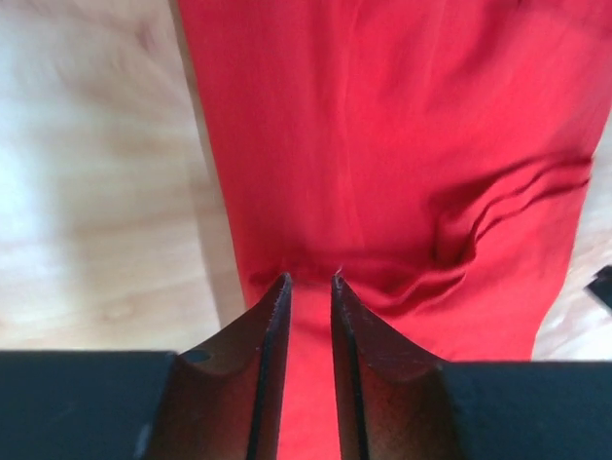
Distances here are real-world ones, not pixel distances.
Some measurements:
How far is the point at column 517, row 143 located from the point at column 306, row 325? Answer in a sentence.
As the crow flies, the point at column 517, row 143 to the point at column 306, row 325 is 15.0 centimetres.
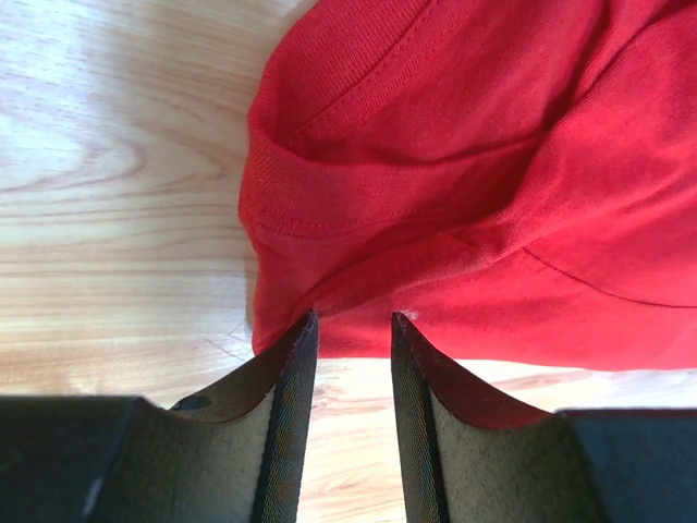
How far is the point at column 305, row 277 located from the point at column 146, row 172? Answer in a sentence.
As the crow flies, the point at column 305, row 277 to the point at column 146, row 172 is 5.6 centimetres.
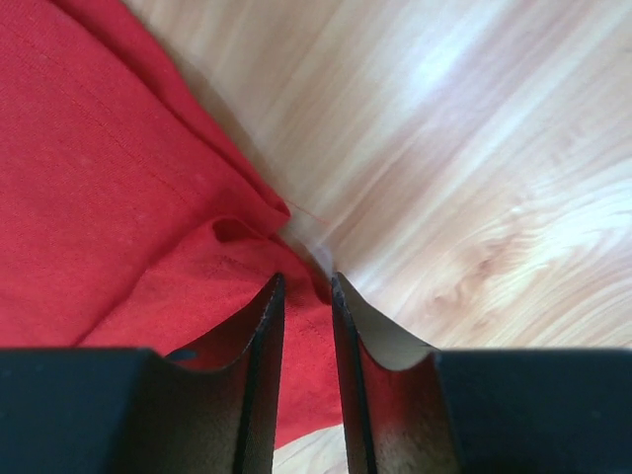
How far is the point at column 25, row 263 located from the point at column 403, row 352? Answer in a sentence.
As the crow flies, the point at column 25, row 263 to the point at column 403, row 352 is 15.5 centimetres.
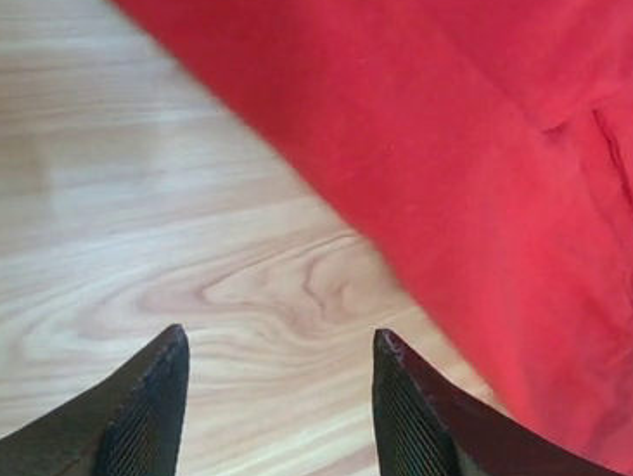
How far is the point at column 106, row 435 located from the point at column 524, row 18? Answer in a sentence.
As the crow flies, the point at column 106, row 435 to the point at column 524, row 18 is 19.3 centimetres.
